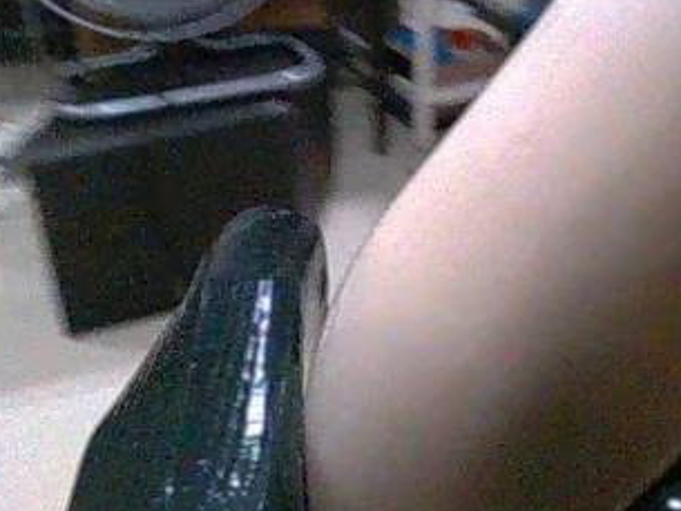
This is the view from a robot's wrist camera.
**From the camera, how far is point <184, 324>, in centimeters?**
The depth of point <184, 324> is 7.1 cm.

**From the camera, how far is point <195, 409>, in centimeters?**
The depth of point <195, 409> is 5.9 cm.

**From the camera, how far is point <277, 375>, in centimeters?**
The depth of point <277, 375> is 6.1 cm.

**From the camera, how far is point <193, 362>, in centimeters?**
The depth of point <193, 362> is 6.2 cm.

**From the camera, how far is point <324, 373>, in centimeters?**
The depth of point <324, 373> is 6.3 cm.

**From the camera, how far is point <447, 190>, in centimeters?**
The depth of point <447, 190> is 6.0 cm.

